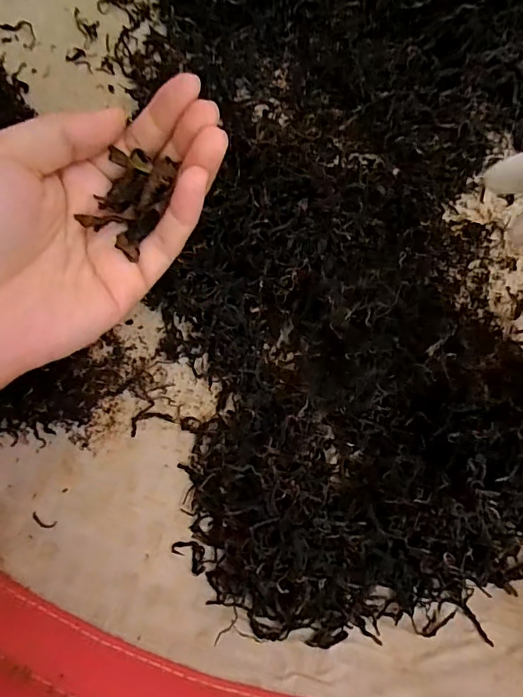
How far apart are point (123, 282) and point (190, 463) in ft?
0.37

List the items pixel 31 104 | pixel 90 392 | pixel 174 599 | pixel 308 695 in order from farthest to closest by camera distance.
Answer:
pixel 31 104 > pixel 90 392 > pixel 174 599 > pixel 308 695

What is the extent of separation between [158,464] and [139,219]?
134 mm

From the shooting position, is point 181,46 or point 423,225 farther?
point 181,46

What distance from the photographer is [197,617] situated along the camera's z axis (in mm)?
238

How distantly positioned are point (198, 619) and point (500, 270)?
0.830ft

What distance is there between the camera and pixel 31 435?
26.1cm

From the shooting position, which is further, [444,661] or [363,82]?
[363,82]

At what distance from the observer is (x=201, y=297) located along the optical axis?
261mm

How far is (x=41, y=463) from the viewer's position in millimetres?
258

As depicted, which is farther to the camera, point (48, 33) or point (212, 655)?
point (48, 33)

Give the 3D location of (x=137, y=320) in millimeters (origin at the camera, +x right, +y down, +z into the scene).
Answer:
(-72, -16, 274)

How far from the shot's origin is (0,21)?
294 mm

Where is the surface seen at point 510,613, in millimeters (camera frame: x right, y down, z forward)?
(128, 137, 245)

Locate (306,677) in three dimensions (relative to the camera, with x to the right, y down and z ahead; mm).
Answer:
(21, 155, 223)

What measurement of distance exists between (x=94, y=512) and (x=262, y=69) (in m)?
0.28

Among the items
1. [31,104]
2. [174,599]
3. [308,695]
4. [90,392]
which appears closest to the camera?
[308,695]

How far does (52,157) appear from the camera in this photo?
17.9cm

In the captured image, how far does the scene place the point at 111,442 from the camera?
0.862 ft

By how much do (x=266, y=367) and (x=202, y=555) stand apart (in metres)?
0.10

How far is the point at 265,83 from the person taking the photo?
0.967 ft

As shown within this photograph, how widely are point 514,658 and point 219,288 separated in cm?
23.8

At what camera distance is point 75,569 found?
242 millimetres
